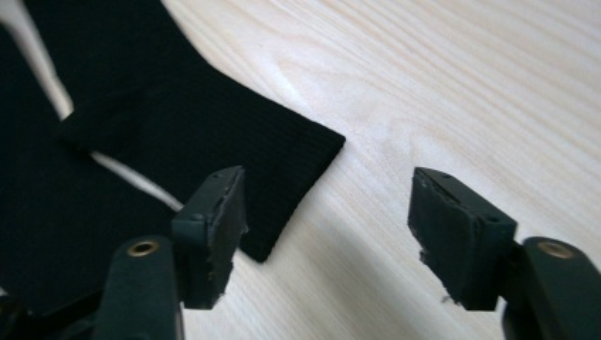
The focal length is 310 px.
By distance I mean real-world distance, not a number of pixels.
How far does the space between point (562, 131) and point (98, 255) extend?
234 mm

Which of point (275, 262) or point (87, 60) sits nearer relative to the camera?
point (275, 262)

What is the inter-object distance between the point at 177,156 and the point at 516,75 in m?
0.188

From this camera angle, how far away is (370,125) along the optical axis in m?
0.163

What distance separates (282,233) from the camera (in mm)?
148

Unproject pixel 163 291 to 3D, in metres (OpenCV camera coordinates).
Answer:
(-0.024, 0.022, 0.055)

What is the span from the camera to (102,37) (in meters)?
0.197

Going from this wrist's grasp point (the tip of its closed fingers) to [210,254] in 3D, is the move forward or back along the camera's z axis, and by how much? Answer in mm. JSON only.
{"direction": "back", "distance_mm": 45}

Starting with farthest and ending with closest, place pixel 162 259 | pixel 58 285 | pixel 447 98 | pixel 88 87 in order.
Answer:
pixel 88 87
pixel 447 98
pixel 58 285
pixel 162 259

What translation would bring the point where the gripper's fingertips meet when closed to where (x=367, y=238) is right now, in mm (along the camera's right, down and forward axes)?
(23, 26, 32)

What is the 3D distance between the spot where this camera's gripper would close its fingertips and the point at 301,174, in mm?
43

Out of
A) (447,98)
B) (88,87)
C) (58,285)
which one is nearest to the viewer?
(58,285)

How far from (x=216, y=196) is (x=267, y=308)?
8.2 cm

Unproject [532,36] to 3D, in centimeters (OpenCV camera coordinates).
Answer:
(13.2, -7.6, 17.3)

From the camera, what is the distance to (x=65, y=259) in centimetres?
14.5

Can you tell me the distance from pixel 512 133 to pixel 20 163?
265mm

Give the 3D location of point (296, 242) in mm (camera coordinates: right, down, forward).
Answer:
(-1, 35, 146)

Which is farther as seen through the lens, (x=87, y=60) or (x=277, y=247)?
(x=87, y=60)

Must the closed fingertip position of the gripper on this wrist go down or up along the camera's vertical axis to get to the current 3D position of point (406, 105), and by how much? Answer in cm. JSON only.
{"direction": "up", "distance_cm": 4.1}

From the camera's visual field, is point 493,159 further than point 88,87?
No

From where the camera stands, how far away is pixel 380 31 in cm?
18.3

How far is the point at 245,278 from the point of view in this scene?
0.142 meters

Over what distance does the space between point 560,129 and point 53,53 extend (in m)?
0.298

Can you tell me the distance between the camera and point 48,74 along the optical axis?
19.1cm

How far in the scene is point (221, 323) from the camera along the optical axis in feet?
0.449

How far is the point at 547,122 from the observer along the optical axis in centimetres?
15.6

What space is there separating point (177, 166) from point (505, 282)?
0.148m
